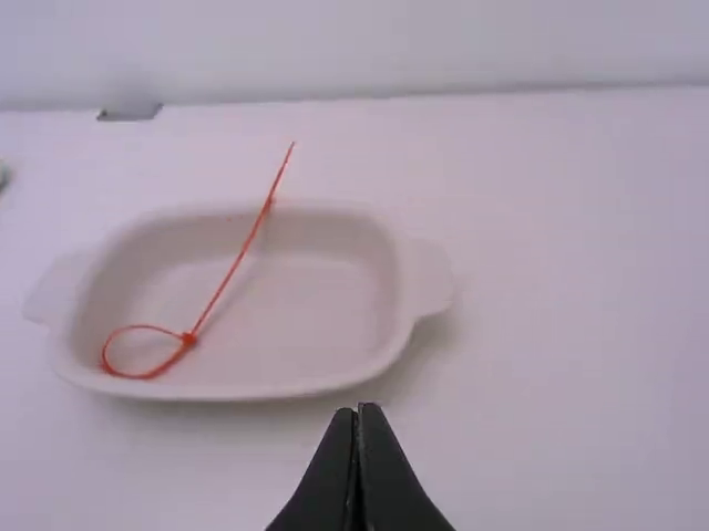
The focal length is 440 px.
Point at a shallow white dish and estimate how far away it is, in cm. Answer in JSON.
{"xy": [328, 293], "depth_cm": 29.2}
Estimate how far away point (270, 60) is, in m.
0.491
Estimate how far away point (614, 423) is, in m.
0.227
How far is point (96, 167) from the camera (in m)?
0.411
